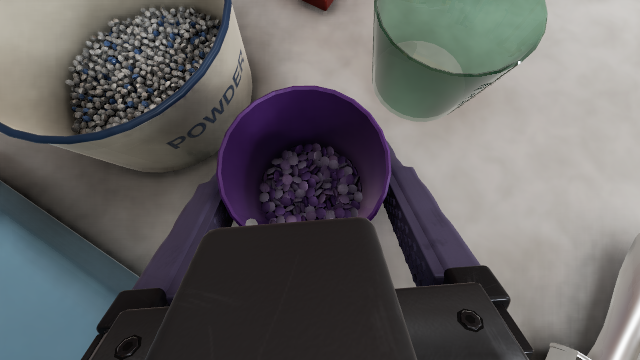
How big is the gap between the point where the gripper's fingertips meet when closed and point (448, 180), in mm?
104

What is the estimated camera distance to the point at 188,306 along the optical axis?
3.7 centimetres

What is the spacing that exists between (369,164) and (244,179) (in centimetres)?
6.5

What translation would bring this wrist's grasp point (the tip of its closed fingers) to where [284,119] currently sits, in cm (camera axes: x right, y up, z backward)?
(-1.1, 1.7, 2.2)

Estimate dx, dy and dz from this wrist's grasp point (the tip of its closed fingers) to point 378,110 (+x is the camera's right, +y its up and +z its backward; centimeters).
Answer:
(5.2, 3.9, -4.5)

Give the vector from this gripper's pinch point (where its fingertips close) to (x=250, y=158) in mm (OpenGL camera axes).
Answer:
(-29, -3, 19)

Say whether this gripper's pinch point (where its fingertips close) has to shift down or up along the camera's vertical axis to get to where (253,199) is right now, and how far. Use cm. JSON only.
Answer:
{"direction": "down", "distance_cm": 2.5}

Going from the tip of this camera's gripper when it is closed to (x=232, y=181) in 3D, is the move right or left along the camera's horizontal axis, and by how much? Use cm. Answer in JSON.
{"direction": "left", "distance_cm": 3.2}

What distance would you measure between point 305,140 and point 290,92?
5.2 cm

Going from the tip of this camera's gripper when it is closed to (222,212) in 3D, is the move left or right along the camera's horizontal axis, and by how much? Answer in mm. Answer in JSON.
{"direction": "left", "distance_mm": 34}

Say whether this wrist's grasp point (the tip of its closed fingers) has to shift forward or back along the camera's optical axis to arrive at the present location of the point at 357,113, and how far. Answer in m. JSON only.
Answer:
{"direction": "back", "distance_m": 0.043}

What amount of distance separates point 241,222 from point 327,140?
82 mm

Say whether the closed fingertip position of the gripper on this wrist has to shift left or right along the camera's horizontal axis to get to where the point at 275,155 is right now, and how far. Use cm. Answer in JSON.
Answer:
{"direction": "left", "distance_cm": 2.0}

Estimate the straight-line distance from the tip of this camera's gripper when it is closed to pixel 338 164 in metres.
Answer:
0.021

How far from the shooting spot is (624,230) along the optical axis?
0.617 feet

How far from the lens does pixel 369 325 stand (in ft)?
0.109

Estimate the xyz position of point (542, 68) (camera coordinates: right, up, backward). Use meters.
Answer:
(0.174, 0.087, -0.220)

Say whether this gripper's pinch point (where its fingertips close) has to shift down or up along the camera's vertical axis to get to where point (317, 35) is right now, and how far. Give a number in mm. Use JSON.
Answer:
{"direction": "up", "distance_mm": 105}

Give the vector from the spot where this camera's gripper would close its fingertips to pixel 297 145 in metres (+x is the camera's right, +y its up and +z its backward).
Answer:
(-0.007, 0.008, -0.012)

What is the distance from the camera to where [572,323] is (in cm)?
17.5
